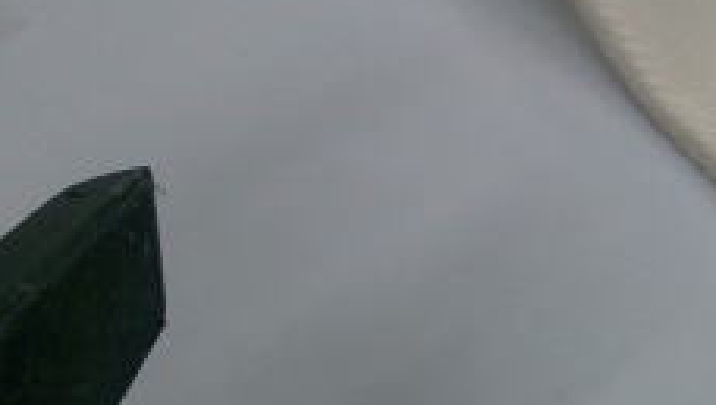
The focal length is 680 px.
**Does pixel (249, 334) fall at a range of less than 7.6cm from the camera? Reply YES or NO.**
NO

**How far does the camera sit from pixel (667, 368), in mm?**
Approx. 160mm

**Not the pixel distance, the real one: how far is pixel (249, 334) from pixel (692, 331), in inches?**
Approx. 4.3in

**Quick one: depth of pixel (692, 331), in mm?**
Approx. 164mm

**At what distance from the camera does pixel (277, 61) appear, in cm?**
Approx. 21.8cm

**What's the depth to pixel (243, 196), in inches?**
Approx. 7.6in

